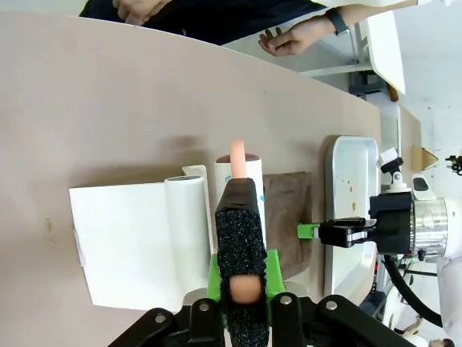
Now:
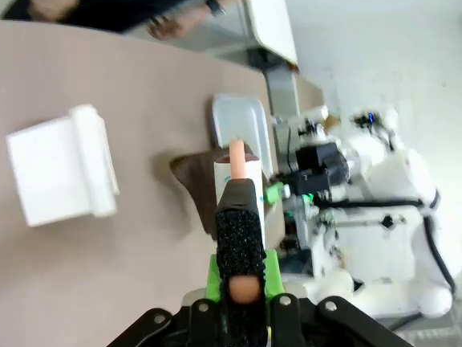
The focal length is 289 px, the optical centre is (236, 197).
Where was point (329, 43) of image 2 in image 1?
[430, 73]
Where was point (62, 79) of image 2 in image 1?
[153, 105]
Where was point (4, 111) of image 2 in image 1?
[64, 146]
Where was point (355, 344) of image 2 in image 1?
on the gripper
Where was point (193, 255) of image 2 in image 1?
hidden
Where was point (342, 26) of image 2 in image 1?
[444, 57]
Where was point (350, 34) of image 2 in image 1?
[452, 67]
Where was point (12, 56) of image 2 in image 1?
[80, 67]
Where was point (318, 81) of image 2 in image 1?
[416, 112]
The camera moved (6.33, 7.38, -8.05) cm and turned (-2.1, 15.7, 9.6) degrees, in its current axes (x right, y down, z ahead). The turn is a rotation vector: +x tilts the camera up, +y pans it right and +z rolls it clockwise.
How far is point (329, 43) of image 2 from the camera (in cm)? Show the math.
Same point in image 1: (430, 73)
Lens distortion: too large to triangulate
Estimated depth ≈ 355.6 cm
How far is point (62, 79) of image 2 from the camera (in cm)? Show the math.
Same point in image 1: (153, 105)
Lens distortion: too large to triangulate
Estimated depth ≈ 29.6 cm
